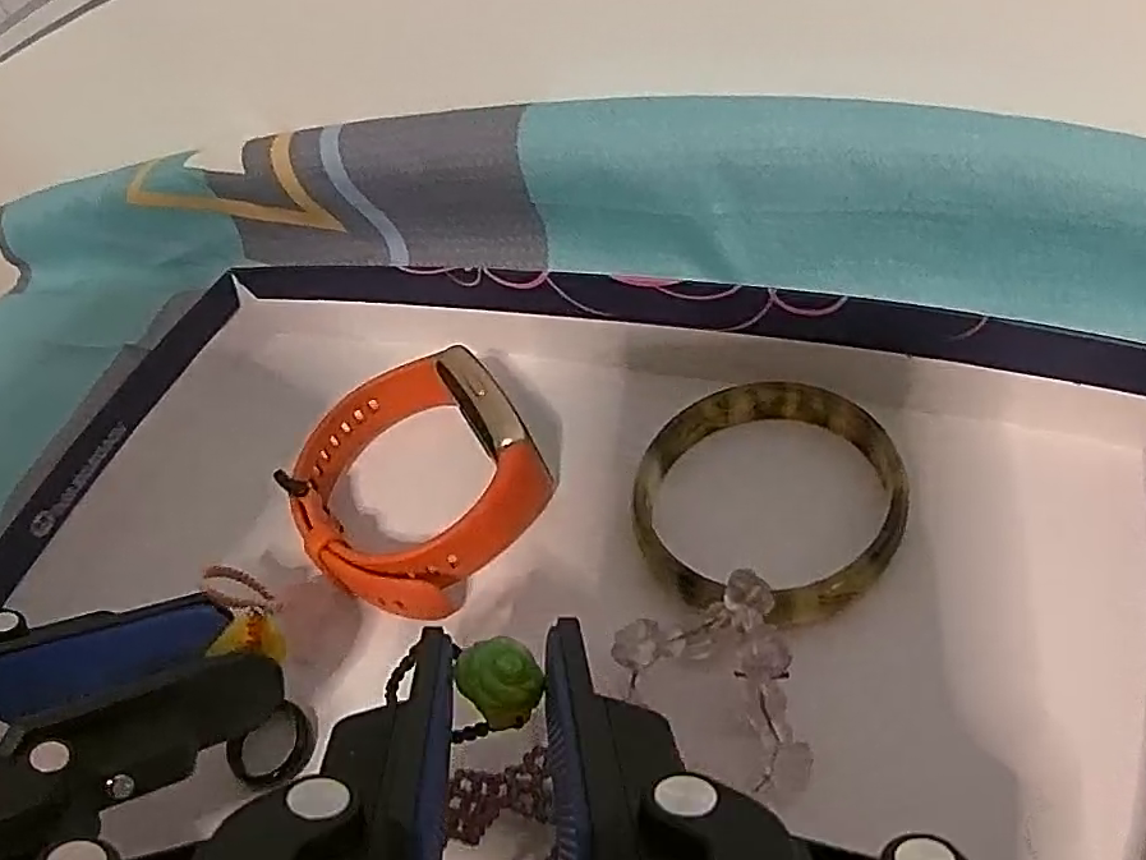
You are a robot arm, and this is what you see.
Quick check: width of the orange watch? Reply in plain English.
The breadth of the orange watch is about 5.8 cm.

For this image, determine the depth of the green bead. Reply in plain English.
The distance from the camera to the green bead is 12.5 cm.

